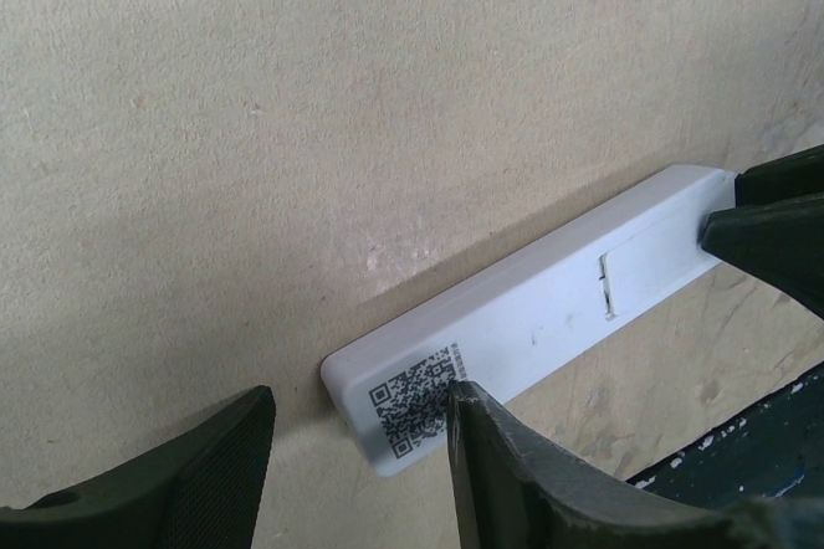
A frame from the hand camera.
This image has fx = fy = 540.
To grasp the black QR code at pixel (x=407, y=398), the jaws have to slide right.
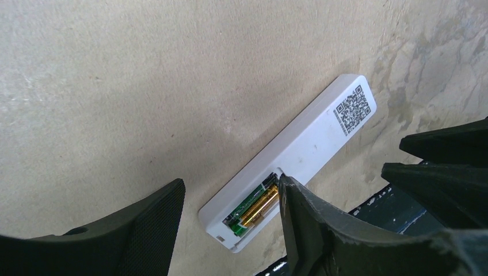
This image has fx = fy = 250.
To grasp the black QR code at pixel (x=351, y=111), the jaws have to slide right.
